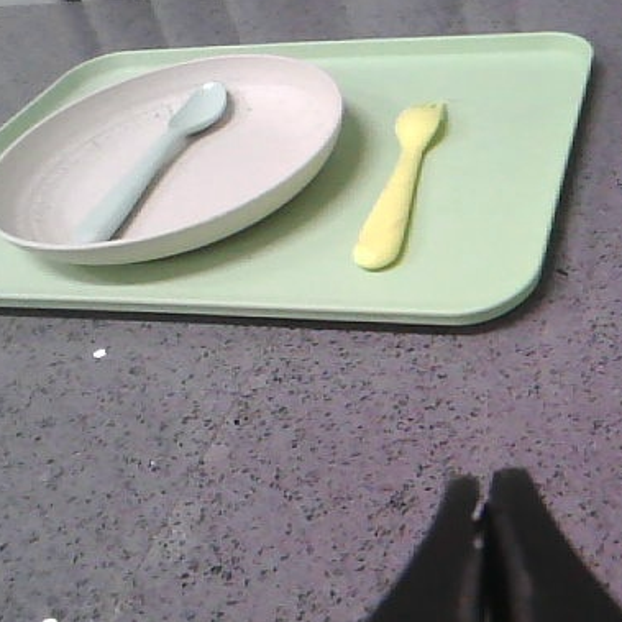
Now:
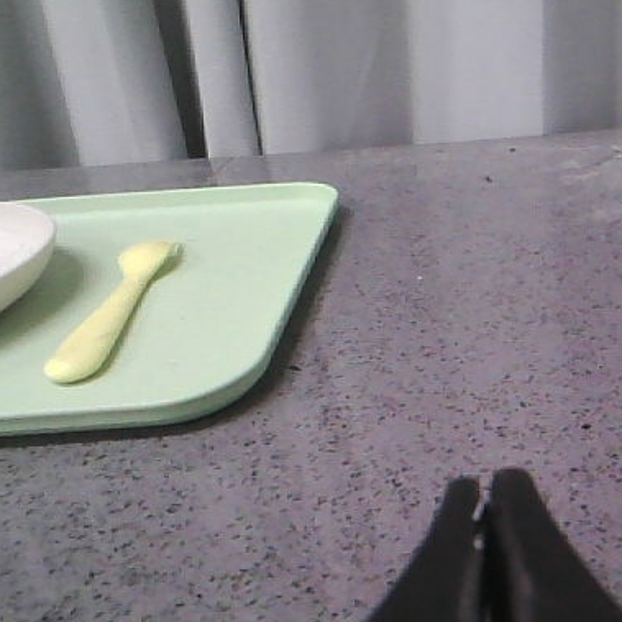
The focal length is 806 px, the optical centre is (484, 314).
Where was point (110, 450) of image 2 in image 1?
[416, 344]
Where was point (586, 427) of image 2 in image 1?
out of view
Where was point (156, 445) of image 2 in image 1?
[453, 344]
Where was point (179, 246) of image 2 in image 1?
[445, 109]
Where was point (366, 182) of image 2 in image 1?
[618, 23]
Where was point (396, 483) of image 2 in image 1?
out of view
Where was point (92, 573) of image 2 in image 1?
[421, 466]
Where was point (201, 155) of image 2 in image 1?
out of view
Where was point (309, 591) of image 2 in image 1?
[593, 515]
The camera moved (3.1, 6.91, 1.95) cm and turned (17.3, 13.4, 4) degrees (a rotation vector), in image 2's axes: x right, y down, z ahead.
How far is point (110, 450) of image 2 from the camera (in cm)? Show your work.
In image 1: (416, 344)
Lens distortion: small
With the camera's turn undone = (416, 344) rotated by (-17.3, -13.4, -4) degrees = (218, 620)
Shift in y = 620 − 450 = 170 px
Pixels from centre = 620 − 314 = 306 px
Depth = (focal length × move down − pixels from centre × move ahead) ÷ shift = (806 × 6.91 − 306 × 1.95) ÷ 170 = (5569.46 − 596.7) ÷ 170 = 4972.76 ÷ 170 = 29.3 cm
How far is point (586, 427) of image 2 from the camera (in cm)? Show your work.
In image 1: out of view, so can't triangulate
Depth by eye ≈ 28.0 cm
